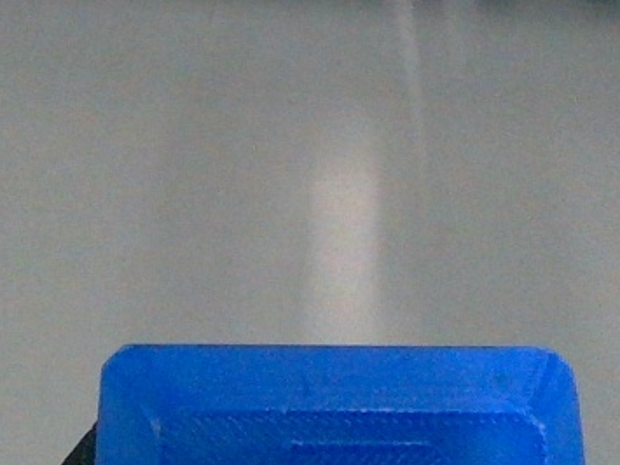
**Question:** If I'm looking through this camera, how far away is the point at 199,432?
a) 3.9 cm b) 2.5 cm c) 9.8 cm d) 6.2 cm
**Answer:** d

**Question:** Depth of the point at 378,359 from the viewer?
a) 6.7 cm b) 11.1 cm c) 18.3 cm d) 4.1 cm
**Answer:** a

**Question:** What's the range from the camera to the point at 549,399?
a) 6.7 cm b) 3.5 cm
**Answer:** a

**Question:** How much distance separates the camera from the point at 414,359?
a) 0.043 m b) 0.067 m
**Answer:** b

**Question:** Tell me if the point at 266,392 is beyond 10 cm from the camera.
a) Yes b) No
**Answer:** b

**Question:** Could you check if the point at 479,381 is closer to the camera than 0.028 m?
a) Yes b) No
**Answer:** b

